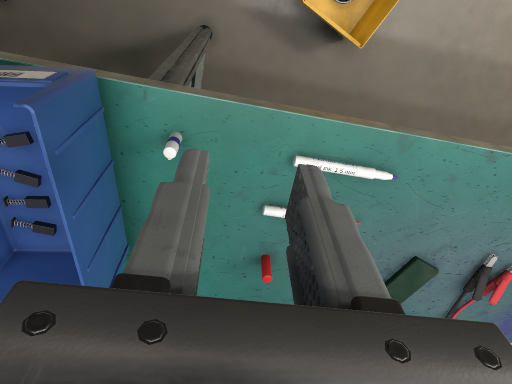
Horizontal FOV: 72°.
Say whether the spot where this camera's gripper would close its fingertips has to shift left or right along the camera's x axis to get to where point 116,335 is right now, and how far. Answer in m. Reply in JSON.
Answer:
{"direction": "left", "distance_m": 0.019}

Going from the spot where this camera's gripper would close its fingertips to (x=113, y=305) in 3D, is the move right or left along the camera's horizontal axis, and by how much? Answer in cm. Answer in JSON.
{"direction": "left", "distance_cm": 2.2}

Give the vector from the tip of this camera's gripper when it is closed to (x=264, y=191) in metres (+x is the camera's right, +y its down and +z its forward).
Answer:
(0.013, 0.002, 0.260)

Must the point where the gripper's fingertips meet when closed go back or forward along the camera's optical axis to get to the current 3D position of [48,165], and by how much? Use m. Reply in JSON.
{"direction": "forward", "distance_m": 0.096}

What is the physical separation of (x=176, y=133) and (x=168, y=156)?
37 millimetres

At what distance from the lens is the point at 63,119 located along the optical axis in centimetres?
27.0

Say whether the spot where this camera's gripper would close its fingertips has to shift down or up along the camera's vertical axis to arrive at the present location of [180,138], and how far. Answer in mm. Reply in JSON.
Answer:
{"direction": "up", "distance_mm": 53}

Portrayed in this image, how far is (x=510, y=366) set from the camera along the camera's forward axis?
0.064 m

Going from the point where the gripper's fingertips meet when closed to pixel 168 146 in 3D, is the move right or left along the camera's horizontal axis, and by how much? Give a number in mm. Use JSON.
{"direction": "left", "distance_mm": 82}

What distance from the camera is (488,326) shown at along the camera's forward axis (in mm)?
72

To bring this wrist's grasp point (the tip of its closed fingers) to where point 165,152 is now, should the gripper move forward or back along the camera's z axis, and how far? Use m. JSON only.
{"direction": "forward", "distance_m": 0.187}

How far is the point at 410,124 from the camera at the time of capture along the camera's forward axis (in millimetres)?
1207

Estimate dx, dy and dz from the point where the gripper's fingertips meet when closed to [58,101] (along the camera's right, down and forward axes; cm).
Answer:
(-14.5, -6.5, 10.9)

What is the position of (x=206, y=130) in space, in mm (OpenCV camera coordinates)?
(-52, -65, 372)

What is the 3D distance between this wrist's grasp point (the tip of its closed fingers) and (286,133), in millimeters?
234

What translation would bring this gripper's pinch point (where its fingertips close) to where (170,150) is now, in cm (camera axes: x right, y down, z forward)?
(-8.0, -3.7, 18.6)

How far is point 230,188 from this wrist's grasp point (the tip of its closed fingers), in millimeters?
258

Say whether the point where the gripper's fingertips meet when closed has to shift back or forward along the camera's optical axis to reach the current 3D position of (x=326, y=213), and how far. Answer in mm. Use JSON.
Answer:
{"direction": "back", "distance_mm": 37}
